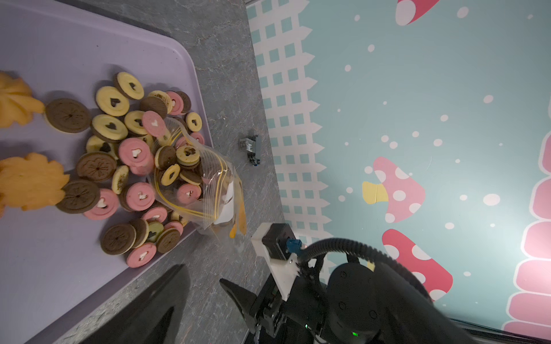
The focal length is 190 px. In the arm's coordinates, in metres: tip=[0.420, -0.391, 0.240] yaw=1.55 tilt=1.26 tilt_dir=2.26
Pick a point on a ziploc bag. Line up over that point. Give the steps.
Ziploc bag: at (217, 211)
Spot straight below the gripper: (62, 245)
Offset right in the picture ≈ 0.094 m
Offset up in the picture ≈ 0.028 m
Picture right, in the arm's axes = (cos(yaw), sin(yaw)) = (cos(1.55), sin(1.55)) = (0.021, 1.000)
Picture up, in the arm's axes = (-sin(yaw), cos(yaw)) = (-1.000, 0.021)
Move = offset right × picture right + offset up × picture up = 0.094 × (0.021, 1.000) + 0.028 × (-1.000, 0.021) = (-0.026, 0.095) m
Goal = tip + move = (0.420, -0.391) + (-0.026, 0.095) = (0.394, -0.296) m
Distance to move = √((-0.026)² + 0.095²) = 0.098 m
Already lined up (within 0.02 m)? 0.098 ≥ 0.02, so no
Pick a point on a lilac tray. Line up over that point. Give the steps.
Lilac tray: at (66, 48)
Spot straight below the gripper: (62, 245)
Offset right in the picture ≈ -0.028 m (as if seen from straight overhead; perspective puts the point's pixel right of the landing spot)
Offset up in the picture ≈ 0.175 m
Picture right, in the arm's axes = (cos(yaw), sin(yaw)) = (cos(1.55), sin(1.55)) = (0.021, 1.000)
Picture up, in the arm's axes = (-sin(yaw), cos(yaw)) = (-1.000, 0.021)
Move = offset right × picture right + offset up × picture up = -0.028 × (0.021, 1.000) + 0.175 × (-1.000, 0.021) = (-0.176, -0.024) m
Goal = tip + move = (0.420, -0.391) + (-0.176, -0.024) = (0.244, -0.415) m
Distance to move = √((-0.176)² + (-0.024)²) = 0.178 m
Already lined up (within 0.02 m)? 0.178 ≥ 0.02, so no
